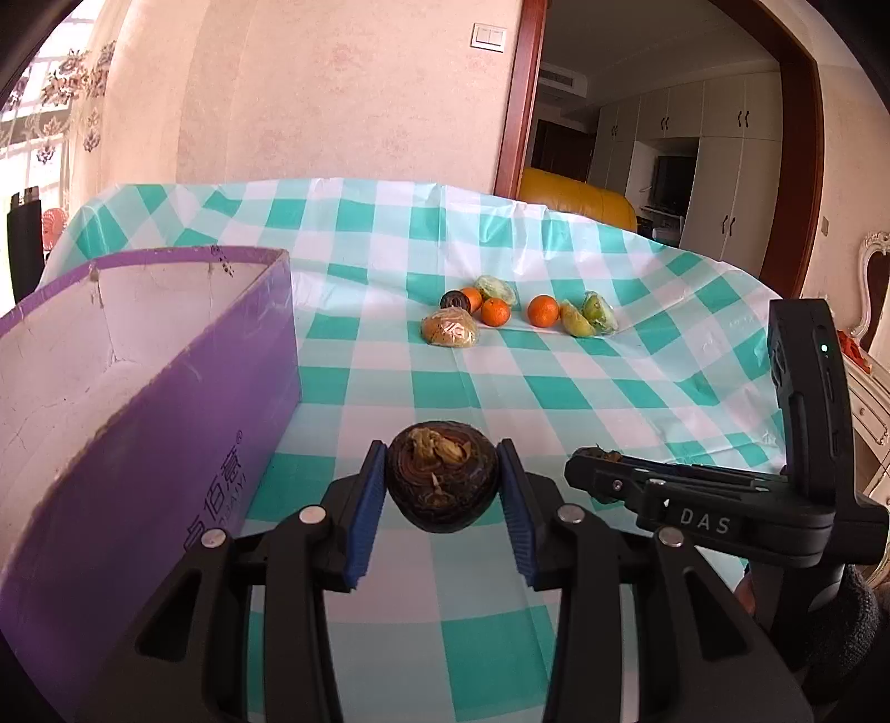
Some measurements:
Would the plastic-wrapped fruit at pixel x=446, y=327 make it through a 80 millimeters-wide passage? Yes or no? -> Yes
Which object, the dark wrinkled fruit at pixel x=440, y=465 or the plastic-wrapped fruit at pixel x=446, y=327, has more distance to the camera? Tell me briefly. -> The plastic-wrapped fruit, it's more distant.
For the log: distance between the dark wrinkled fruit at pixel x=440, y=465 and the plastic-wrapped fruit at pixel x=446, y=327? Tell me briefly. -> Roughly 273 millimeters in a straight line.
